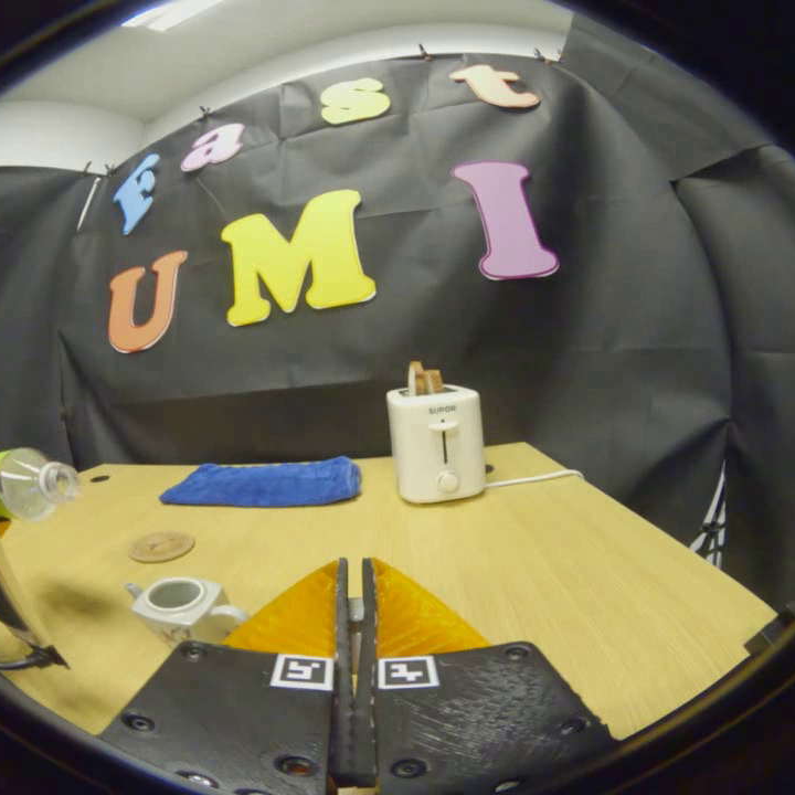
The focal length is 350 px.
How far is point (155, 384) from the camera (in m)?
0.810
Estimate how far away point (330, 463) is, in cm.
64.8
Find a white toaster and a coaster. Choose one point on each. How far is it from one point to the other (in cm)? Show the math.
White toaster: pixel (436, 444), depth ≈ 45.2 cm
Coaster: pixel (162, 546), depth ≈ 36.0 cm
Gap across the image ≈ 37.7 cm
Depth gap = 45.2 − 36.0 = 9.2 cm
Straight-line distance = √(gap across the image² + depth gap²) = √(37.7² + 9.2²) = 38.8 cm
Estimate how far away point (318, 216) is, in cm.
69.5
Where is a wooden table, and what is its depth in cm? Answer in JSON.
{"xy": [534, 553], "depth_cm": 28.9}
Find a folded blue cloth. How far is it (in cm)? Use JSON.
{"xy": [264, 481], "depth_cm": 57.4}
